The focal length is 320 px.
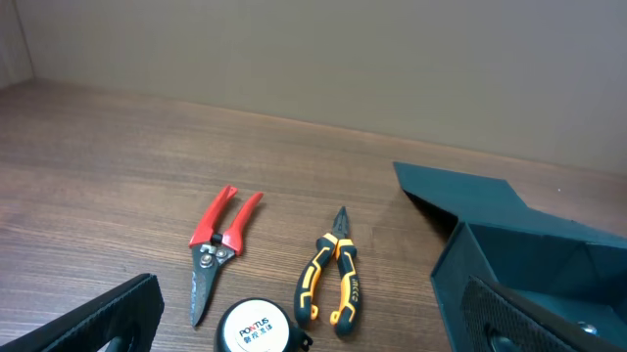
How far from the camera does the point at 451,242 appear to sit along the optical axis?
0.303 metres

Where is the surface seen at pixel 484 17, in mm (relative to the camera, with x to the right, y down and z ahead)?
(274, -258, 506)

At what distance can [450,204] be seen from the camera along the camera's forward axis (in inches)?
14.57

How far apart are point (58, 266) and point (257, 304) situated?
185 mm

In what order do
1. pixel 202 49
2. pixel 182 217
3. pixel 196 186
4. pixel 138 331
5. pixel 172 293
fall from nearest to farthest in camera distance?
pixel 138 331 → pixel 172 293 → pixel 182 217 → pixel 196 186 → pixel 202 49

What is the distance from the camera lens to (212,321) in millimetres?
255

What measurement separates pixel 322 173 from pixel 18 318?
0.349 m

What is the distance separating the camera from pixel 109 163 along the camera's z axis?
1.333ft

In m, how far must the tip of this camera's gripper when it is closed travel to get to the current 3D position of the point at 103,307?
0.053

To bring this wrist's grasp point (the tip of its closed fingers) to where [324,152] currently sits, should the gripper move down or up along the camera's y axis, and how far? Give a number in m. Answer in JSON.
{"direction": "up", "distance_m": 0.075}

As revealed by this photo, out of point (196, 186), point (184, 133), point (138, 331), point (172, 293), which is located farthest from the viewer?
point (184, 133)

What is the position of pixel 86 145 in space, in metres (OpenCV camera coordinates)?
(-0.314, -0.044, 0.434)

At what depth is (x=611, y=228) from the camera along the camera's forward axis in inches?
18.53

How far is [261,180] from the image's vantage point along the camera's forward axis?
43.1 cm

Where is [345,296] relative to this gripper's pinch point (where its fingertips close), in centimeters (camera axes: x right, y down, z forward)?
(2.8, 6.9, 17.7)

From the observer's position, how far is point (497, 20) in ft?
1.664

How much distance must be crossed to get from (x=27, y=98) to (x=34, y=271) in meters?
0.411

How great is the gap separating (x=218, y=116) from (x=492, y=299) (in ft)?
1.837

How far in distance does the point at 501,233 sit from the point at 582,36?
1.460 ft

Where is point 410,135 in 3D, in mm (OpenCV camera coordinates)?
(191, -82, 628)

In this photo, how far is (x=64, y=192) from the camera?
1.148 ft

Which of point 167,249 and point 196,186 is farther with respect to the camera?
point 196,186

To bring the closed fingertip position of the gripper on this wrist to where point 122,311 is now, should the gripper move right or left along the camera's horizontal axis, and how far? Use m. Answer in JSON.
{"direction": "left", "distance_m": 0.046}

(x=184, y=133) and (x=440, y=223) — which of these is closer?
(x=440, y=223)

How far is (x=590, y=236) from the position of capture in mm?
312

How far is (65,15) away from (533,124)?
86.6cm
